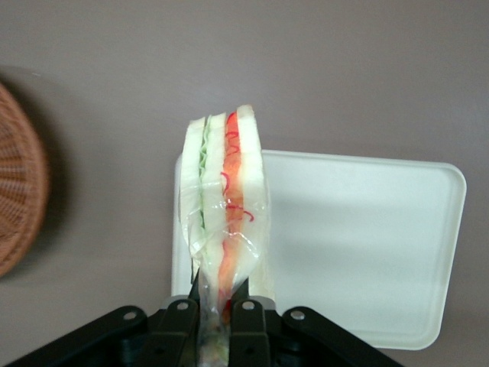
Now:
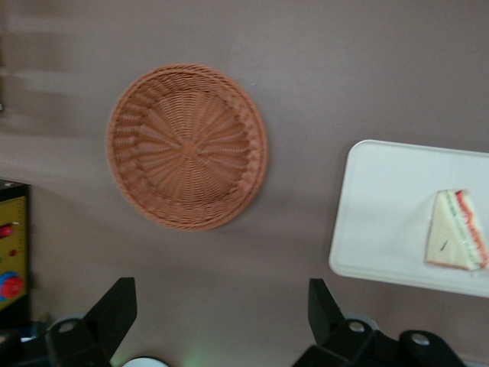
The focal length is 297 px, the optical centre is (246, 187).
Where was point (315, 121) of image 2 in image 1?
[130, 124]
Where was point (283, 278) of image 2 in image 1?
hidden
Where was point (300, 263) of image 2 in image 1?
hidden
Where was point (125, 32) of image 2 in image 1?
out of view
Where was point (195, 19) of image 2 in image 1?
out of view
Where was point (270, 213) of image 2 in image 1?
[85, 257]
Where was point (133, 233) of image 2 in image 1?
out of view
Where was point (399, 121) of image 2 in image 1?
hidden
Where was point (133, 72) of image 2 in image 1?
out of view
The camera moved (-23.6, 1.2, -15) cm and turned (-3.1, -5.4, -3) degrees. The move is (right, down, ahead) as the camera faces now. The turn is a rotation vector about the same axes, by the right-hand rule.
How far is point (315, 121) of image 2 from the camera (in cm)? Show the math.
Same point in image 1: (130, 124)
Lens distortion: small
Corrected for the turn = (130, 124) rotated by (3.1, 5.4, 3) degrees = (164, 104)
Shift in x = 164 - 315 = -151 px
Pixels from centre = 164 - 246 = -82 px
Depth = (focal length * move right - pixels from centre * move ahead) / shift = (297 * (-23.6) - (-82) * (-15)) / (-151) = (-7009.2 - 1230) / (-151) = -8239.2 / (-151) = 54.6 cm
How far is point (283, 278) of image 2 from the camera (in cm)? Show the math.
Same point in image 1: hidden, so can't triangulate
Depth ≈ 60.8 cm
